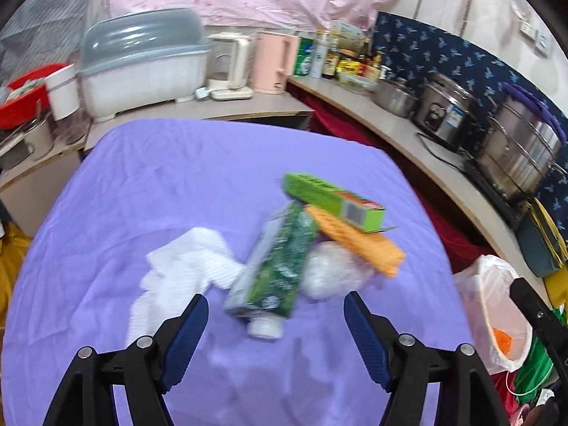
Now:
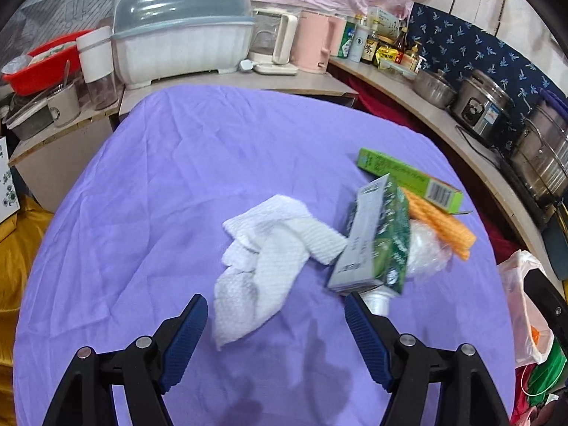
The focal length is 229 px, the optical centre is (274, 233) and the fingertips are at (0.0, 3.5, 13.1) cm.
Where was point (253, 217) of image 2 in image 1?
[170, 249]
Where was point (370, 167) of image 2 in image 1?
[294, 191]
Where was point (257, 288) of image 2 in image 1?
[159, 308]
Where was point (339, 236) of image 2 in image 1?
[235, 264]
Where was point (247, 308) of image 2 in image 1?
[150, 324]
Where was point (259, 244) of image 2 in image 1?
[165, 273]
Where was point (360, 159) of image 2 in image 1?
[285, 183]
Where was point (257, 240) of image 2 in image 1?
[165, 269]
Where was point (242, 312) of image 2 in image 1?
[147, 327]
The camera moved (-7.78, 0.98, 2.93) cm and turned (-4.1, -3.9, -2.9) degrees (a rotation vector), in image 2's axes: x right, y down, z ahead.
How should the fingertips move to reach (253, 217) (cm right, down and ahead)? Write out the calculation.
In image 1: (170, 249)
Lens distortion: too large to triangulate
Depth by eye ≈ 21.1 cm
Right of the camera = (x − centre x) × depth / focal length = (253 − 274) × 21.1 / 229 = -1.9 cm
Down from the camera = (y − centre y) × depth / focal length = (217 − 233) × 21.1 / 229 = -1.5 cm
Offset = (right, down, depth) − fingertips = (-1.9, -1.5, 21.1) − (0.0, 3.5, 13.1) = (-1.9, -5.0, 8.0) cm
Between the fingers? no
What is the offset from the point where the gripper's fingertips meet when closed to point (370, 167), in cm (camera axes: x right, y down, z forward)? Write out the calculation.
In image 1: (294, 191)
Lens distortion: too large to triangulate
Depth by eye ≈ 28.0 cm
Right of the camera ≈ 13.0 cm
Down from the camera ≈ -8.9 cm
Offset = (right, down, depth) − fingertips = (13.0, -8.9, 28.0) − (0.0, 3.5, 13.1) = (13.0, -12.4, 14.9) cm
Between the fingers? no
